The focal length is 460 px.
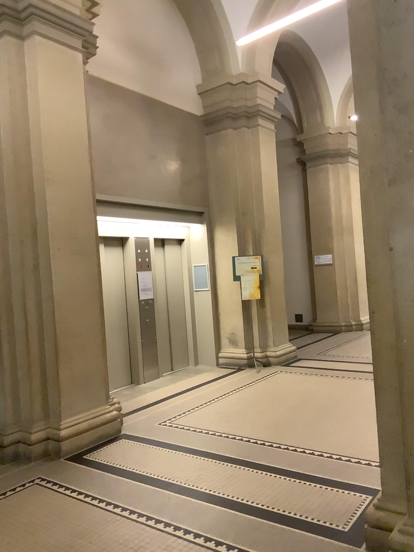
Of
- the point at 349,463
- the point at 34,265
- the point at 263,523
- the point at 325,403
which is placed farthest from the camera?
the point at 325,403

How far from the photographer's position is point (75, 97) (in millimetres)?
4723

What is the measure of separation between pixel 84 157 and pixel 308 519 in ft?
12.5

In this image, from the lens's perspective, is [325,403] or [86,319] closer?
[86,319]

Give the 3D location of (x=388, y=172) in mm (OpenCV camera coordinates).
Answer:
(908, -486, 2291)

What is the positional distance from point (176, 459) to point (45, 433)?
49.8 inches

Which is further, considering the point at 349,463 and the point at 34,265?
the point at 34,265

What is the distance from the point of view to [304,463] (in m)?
3.60

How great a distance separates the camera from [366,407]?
15.6 feet

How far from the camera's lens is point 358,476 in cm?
331

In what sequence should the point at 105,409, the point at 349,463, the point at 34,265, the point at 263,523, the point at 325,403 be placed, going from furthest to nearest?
the point at 325,403, the point at 105,409, the point at 34,265, the point at 349,463, the point at 263,523

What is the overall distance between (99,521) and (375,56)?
317cm

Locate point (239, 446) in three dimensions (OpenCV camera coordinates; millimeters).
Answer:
(293, 1553, 4043)

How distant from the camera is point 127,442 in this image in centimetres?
436

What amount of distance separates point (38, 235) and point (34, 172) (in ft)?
1.91

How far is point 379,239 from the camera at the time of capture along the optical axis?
2426 mm

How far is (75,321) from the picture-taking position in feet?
14.8

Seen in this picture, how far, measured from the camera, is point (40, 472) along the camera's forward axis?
151 inches

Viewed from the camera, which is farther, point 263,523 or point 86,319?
point 86,319

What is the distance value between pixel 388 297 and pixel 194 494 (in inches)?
77.4

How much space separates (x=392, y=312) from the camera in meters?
2.41

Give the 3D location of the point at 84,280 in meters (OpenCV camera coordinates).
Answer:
(-1.23, 0.10, 4.61)

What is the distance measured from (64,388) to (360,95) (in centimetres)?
358
